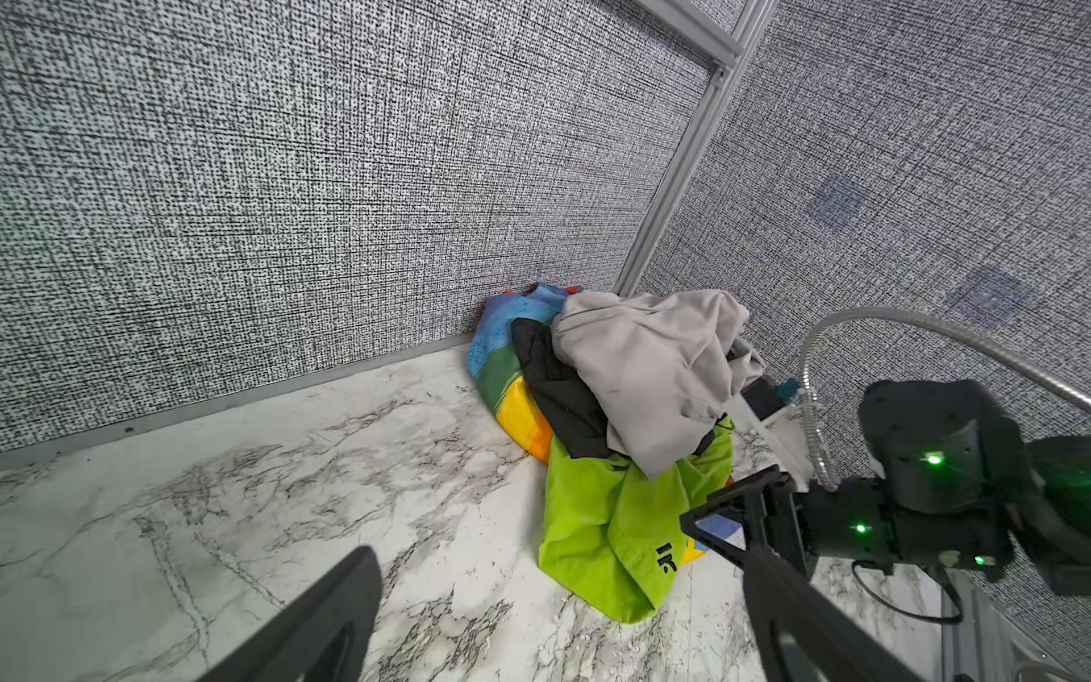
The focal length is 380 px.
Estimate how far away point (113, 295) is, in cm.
33.1
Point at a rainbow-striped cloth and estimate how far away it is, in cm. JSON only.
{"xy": [494, 363], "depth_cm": 51.9}
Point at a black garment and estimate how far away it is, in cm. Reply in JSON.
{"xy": [566, 401], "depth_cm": 49.0}
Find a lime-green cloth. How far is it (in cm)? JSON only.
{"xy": [611, 548], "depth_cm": 42.7}
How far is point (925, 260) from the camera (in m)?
0.57
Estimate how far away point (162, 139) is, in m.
0.30
